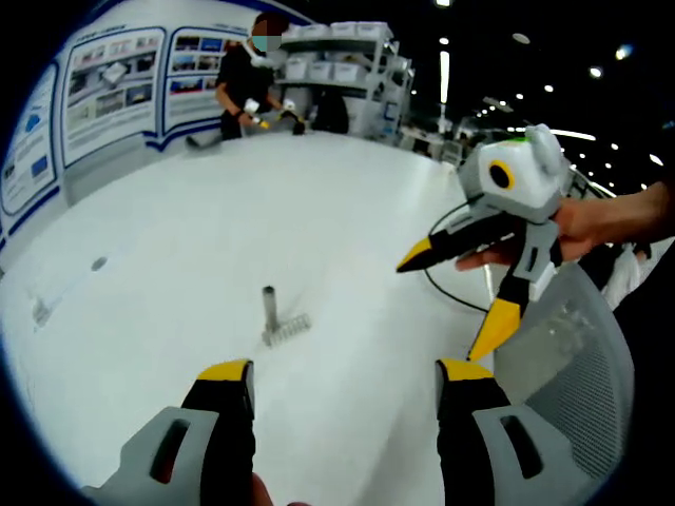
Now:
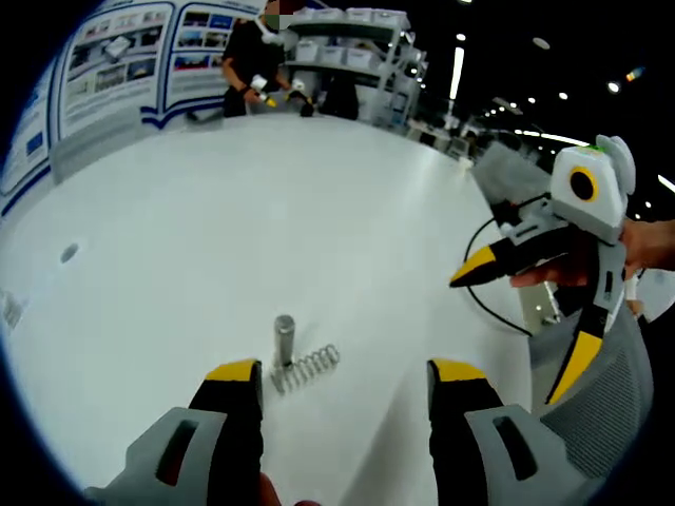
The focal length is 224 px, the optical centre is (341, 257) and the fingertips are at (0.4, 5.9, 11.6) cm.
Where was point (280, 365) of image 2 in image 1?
[269, 329]
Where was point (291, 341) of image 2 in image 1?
[275, 303]
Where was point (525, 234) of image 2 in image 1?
[460, 224]
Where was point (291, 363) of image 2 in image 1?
[278, 325]
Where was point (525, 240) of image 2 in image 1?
[459, 229]
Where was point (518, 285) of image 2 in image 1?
[462, 268]
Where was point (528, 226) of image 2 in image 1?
[464, 217]
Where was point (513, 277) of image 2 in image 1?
[456, 262]
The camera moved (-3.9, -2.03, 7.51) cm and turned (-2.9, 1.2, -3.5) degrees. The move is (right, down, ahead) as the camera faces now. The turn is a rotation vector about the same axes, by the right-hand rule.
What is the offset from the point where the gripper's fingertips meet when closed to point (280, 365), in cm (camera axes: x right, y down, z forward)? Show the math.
Match in image 1: (269, 329)
Lens distortion: too large to triangulate
Depth by eye: about 14.3 cm
Right of the camera: about -4.4 cm
Down from the camera: about 7.7 cm
From the fingertips = (right, down, depth) - fingertips = (-4.4, 7.7, 14.3) - (0.4, 5.9, 11.6) = (-4.8, 1.8, 2.7) cm
If I closed now, would that point be between the fingertips? no
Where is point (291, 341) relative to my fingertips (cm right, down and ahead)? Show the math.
Match in image 1: (275, 303)
Lens distortion: small
Without the rotation = (275, 303) rotated by (2.9, -1.2, 3.5) degrees = (268, 287)
Disparity in y = 287 - 341 = -54 px
Pixels from centre = 287 - 257 = 30 px
Depth = (focal length * move down - pixels from centre * move ahead) / disparity = (224 * (-2.03) - 30 * 7.51) / (-54) = (-454.72 - 225.3) / (-54) = -680.02 / (-54) = 12.6 cm
Right of the camera: about -3.0 cm
Down from the camera: about 5.0 cm
From the fingertips = (right, down, depth) - fingertips = (-3.0, 5.0, 12.6) - (0.4, 5.9, 11.6) = (-3.4, -0.9, 1.0) cm
If I closed now, would that point be between the fingertips? maybe
